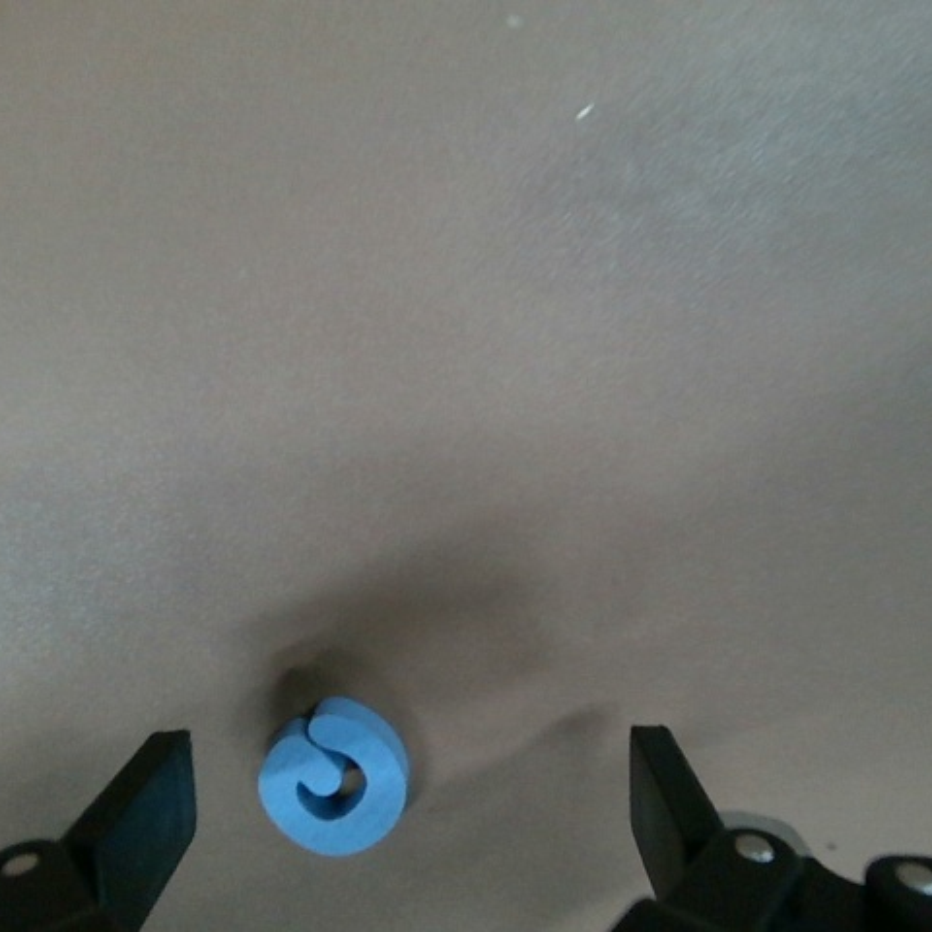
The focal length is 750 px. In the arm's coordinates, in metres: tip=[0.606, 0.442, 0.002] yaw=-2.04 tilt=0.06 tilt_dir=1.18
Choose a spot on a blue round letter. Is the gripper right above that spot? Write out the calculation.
Blue round letter: at (334, 779)
Where the gripper would land: (411, 742)
Error right in the picture ≈ -0.016 m
Error up in the picture ≈ -0.006 m
Picture right, in the arm's axes = (cos(yaw), sin(yaw)) = (cos(-2.04), sin(-2.04)) = (-0.452, -0.892)
Picture up, in the arm's axes = (-sin(yaw), cos(yaw)) = (0.892, -0.452)
Move = error right × picture right + error up × picture up = -0.016 × (-0.452, -0.892) + (-0.006) × (0.892, -0.452) = (0.002, 0.017) m
Target = tip + move = (0.606, 0.442) + (0.002, 0.017) = (0.608, 0.459) m
Distance to move = √(0.002² + 0.017²) = 0.017 m
Lined up (within 0.02 m)? 0.017 < 0.02, so yes
